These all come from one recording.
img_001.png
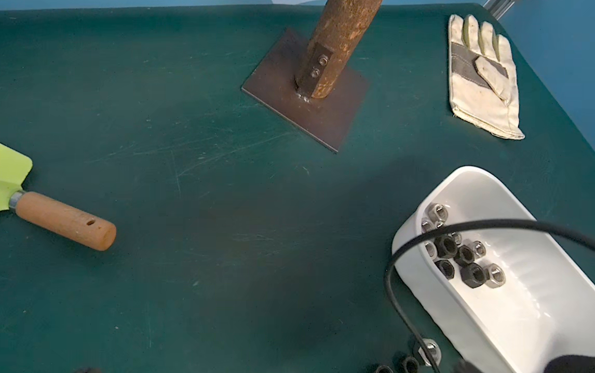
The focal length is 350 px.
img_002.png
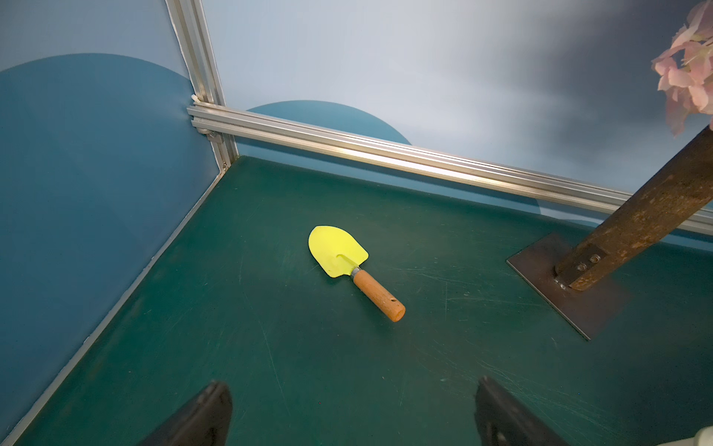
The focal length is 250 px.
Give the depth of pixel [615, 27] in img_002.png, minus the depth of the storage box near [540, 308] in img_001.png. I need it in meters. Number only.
-0.134
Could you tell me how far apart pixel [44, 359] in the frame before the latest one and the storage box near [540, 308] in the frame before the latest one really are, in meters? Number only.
0.512
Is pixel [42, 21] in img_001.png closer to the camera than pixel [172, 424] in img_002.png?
no
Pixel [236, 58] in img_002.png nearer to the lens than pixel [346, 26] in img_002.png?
no
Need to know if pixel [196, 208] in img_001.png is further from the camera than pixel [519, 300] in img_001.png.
no
